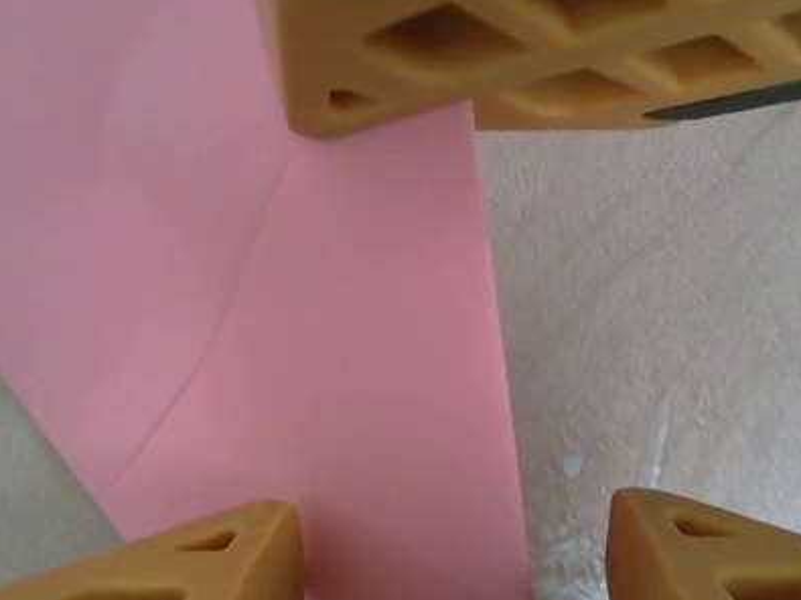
what sideways move puts the gripper in line with the pink-red paper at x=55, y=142? Answer: 2.6 in to the left
If I'm looking through this camera, how far away is the pink-red paper? Answer: 5.2 in
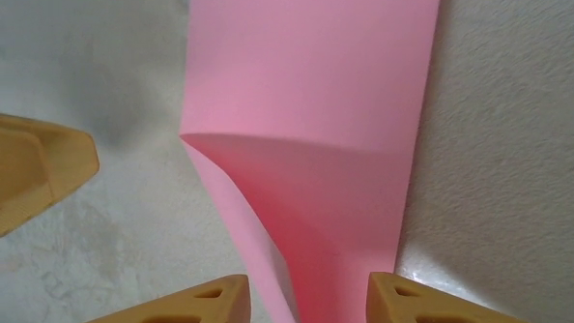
If I'm looking through this camera, how far away is the pink paper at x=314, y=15? Answer: 4.5 in
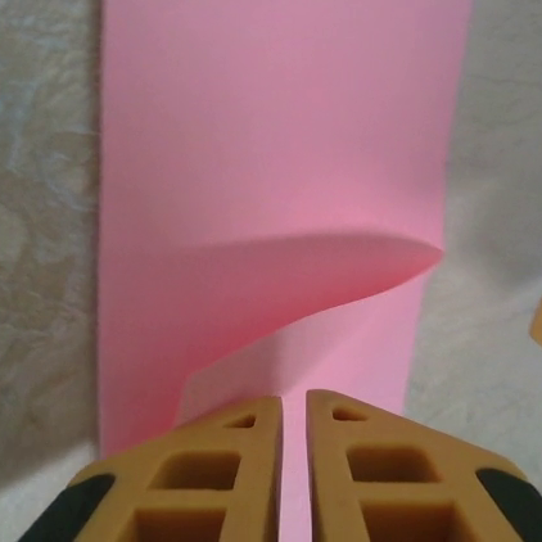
If I'm looking through this camera, how far away is the pink paper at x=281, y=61? Answer: 3.9 in
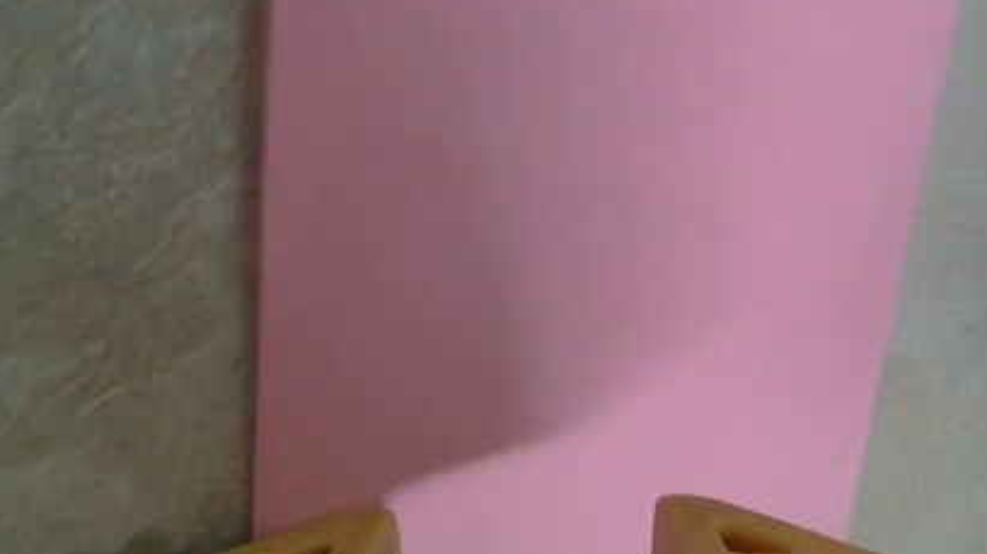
If I'm looking through this camera, how far away is the pink paper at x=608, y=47? Answer: 3.7 in
